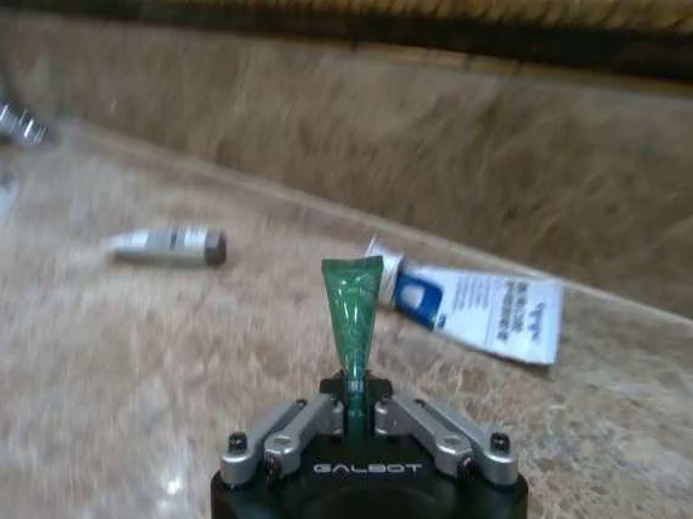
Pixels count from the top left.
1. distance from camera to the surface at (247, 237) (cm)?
39.9 cm
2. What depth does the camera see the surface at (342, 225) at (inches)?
16.5 in
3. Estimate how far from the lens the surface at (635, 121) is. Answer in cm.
28.8 cm
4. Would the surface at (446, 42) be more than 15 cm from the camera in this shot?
yes
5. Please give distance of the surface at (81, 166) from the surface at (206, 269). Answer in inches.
12.2 in
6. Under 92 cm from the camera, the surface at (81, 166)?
yes
